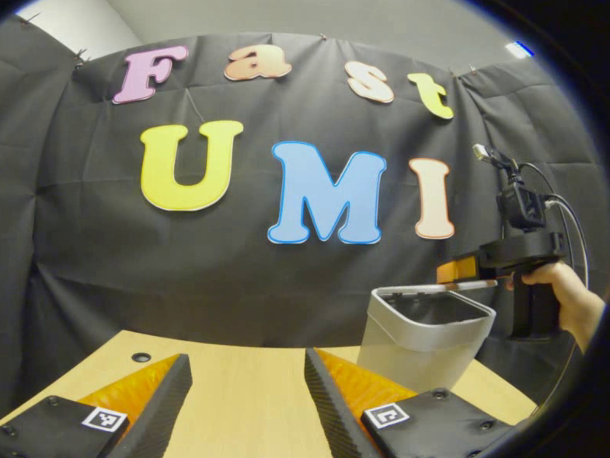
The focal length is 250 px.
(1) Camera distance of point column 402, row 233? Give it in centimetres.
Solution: ~70 centimetres
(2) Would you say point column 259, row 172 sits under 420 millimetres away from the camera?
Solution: no
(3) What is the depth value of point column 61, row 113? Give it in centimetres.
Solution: ~50 centimetres
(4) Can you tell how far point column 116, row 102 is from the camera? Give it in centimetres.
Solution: ~57 centimetres
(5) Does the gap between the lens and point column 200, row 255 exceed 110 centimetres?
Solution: no
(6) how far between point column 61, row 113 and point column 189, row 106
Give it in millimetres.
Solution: ~570 millimetres
